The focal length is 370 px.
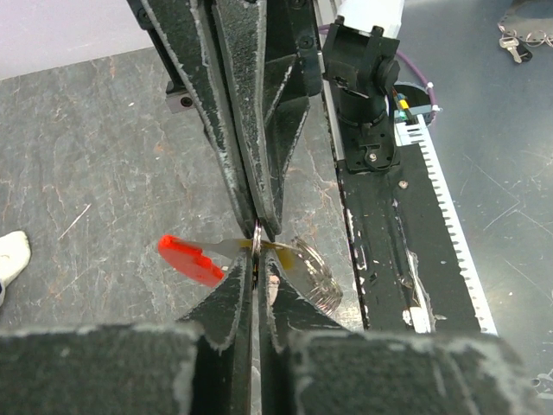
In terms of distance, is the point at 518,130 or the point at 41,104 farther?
the point at 41,104

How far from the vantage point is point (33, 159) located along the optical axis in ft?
2.028

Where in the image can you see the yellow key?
(288,257)

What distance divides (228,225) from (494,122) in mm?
384

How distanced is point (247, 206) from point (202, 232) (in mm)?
388

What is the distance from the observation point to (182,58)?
0.412ft

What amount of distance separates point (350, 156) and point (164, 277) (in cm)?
29.5

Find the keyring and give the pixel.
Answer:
(257, 248)

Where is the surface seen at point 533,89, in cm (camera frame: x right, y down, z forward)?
(35.5, -16.3, 52.8)

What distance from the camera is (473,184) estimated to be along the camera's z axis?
47.4 cm

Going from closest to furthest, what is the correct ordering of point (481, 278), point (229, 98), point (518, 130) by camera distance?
point (229, 98)
point (481, 278)
point (518, 130)

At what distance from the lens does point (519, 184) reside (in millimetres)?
465

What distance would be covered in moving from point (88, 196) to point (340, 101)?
0.402 meters

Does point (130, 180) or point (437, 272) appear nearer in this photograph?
point (437, 272)

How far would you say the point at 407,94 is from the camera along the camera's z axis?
0.561 metres

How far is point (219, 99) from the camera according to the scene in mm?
124

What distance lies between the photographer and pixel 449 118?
0.528 meters

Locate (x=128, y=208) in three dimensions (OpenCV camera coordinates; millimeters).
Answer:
(-218, 2, 538)

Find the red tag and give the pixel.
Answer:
(189,258)

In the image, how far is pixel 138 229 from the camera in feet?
1.702
